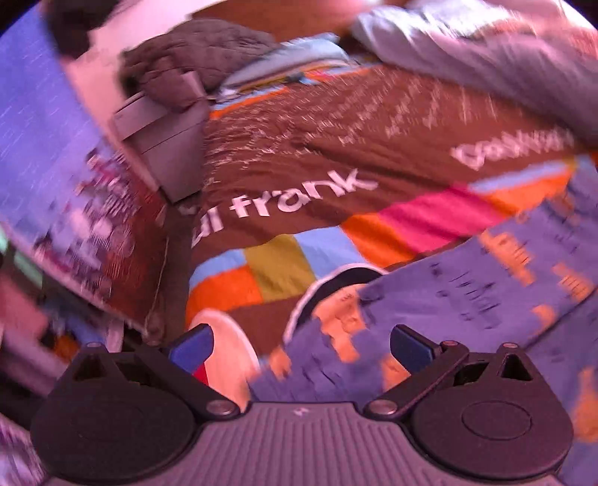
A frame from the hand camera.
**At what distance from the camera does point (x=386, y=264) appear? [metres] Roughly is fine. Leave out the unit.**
0.29

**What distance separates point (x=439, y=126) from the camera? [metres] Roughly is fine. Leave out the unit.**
0.48

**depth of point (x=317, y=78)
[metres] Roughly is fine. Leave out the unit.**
0.97

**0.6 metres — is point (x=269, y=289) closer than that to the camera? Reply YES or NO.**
YES.

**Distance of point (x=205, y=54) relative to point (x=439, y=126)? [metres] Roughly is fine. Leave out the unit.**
0.98

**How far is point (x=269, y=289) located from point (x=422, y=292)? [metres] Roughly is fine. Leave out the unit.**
0.16

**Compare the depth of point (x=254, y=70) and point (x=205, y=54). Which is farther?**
point (x=254, y=70)

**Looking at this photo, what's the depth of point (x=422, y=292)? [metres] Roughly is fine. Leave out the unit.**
0.24

